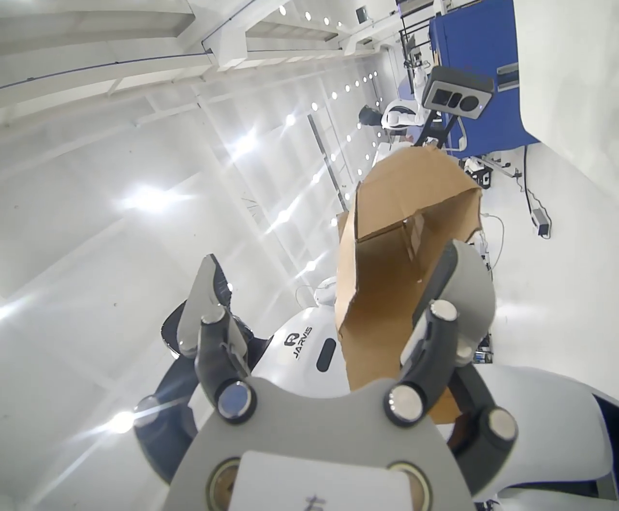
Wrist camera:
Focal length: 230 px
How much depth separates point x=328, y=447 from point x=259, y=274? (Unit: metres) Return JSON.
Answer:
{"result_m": 4.47}
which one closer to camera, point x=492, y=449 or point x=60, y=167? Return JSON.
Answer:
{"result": "point x=492, y=449"}
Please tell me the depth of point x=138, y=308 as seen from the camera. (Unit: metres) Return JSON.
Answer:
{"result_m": 3.27}
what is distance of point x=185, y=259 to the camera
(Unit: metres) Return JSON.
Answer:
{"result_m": 3.73}
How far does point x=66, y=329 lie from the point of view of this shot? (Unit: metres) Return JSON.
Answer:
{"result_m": 2.70}
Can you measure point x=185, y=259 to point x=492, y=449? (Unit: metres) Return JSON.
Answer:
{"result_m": 4.23}
